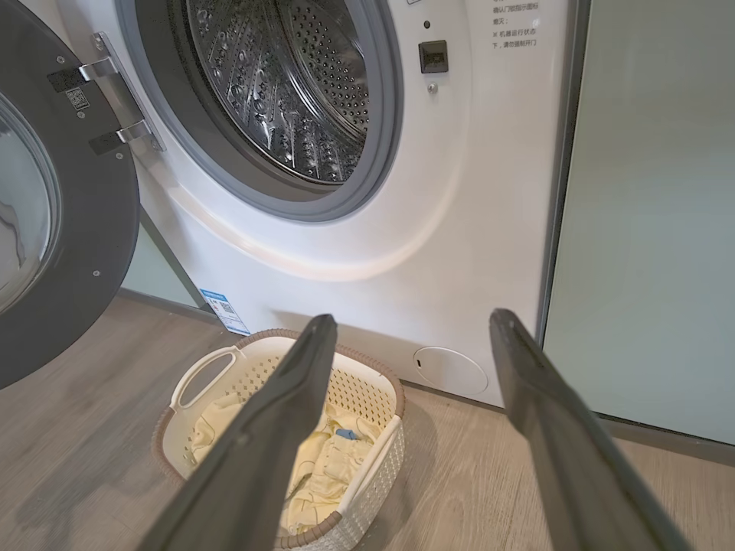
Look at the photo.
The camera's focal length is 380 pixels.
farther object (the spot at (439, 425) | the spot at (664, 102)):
The spot at (439, 425)
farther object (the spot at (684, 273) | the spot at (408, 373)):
The spot at (408, 373)
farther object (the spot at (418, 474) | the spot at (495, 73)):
The spot at (418, 474)
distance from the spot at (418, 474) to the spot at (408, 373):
14.0 cm
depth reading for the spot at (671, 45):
19.2 cm
